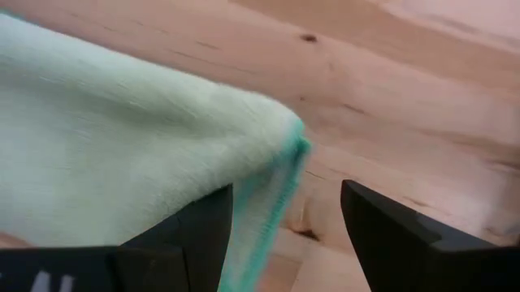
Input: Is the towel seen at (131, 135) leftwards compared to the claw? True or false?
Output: true
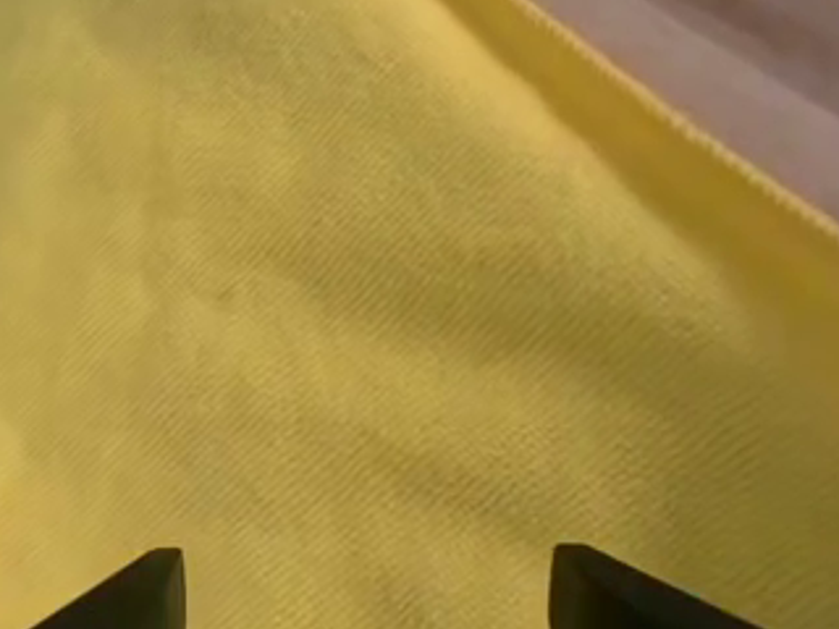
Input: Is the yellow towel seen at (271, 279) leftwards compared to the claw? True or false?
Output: true
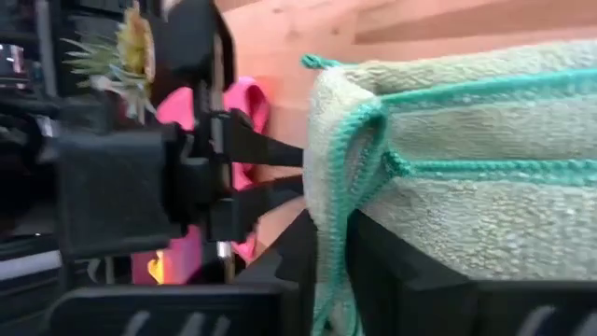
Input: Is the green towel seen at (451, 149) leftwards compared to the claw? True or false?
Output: false
